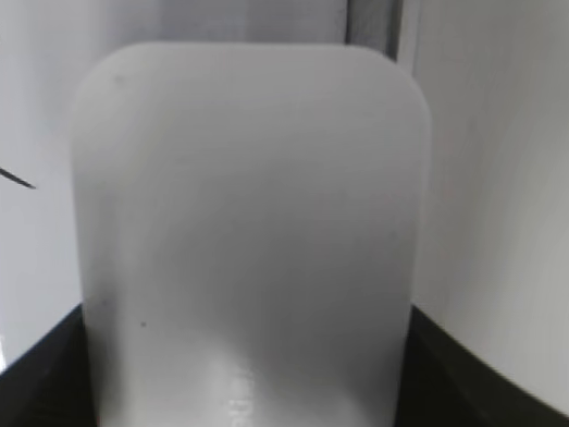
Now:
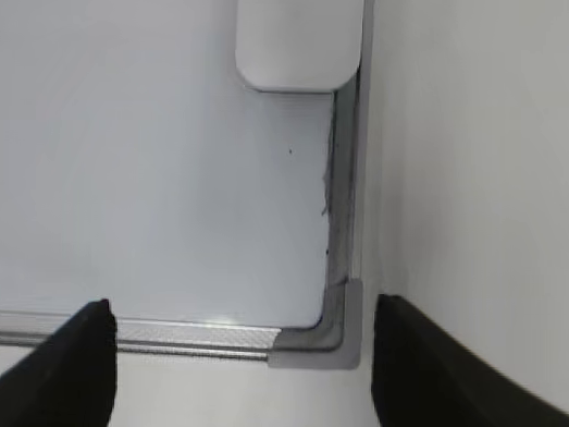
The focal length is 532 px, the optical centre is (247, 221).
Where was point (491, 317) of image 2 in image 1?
out of view
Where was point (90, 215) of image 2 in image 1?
out of view
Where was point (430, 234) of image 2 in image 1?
out of view
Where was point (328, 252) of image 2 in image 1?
out of view
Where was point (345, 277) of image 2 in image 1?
out of view
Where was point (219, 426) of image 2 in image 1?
out of view
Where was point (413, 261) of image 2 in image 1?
out of view
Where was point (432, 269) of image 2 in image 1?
out of view
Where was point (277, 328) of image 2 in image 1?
out of view
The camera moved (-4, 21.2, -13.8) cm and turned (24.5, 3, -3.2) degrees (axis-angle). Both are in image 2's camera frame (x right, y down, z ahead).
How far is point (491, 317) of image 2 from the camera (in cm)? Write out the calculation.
In image 1: out of view, so can't triangulate
Depth: about 28.6 cm
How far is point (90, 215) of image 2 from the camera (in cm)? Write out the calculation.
In image 1: out of view, so can't triangulate
Depth: about 29.5 cm
